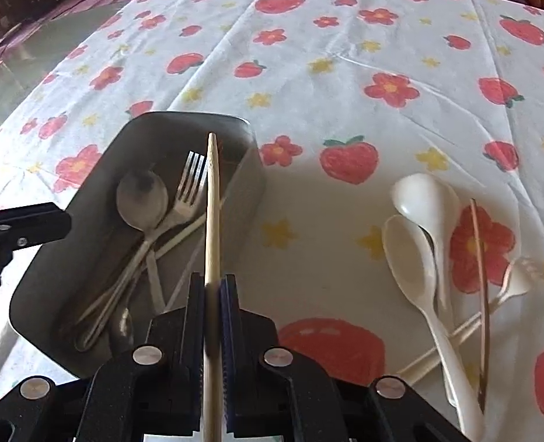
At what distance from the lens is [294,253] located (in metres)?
0.253

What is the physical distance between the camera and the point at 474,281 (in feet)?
0.713

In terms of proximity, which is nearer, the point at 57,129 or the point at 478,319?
the point at 478,319

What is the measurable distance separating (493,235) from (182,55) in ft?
1.403

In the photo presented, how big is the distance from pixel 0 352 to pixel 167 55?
425 millimetres

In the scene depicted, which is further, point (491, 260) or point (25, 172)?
point (25, 172)

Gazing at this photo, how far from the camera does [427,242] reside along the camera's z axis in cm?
22.7

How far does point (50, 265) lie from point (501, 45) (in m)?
0.548

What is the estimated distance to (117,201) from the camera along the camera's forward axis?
26.6 cm

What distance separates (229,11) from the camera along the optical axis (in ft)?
1.638

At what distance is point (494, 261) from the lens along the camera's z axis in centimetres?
22.1

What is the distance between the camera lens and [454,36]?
374mm

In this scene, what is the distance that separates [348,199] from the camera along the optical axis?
0.889 ft

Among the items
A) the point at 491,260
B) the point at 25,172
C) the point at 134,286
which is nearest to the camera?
the point at 491,260

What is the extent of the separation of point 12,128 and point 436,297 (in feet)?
1.925

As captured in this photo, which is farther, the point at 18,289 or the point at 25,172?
the point at 25,172

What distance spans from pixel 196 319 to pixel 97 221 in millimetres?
216

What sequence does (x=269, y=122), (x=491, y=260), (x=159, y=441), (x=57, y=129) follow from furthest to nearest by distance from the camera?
1. (x=57, y=129)
2. (x=269, y=122)
3. (x=491, y=260)
4. (x=159, y=441)

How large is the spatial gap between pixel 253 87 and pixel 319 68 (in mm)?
78

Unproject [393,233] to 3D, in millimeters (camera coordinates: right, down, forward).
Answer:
(83, 9, 237)

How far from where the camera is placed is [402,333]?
0.686 ft

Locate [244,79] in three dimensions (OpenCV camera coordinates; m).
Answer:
(-0.027, -0.158, 0.381)

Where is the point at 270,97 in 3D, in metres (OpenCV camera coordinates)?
(0.001, -0.126, 0.354)
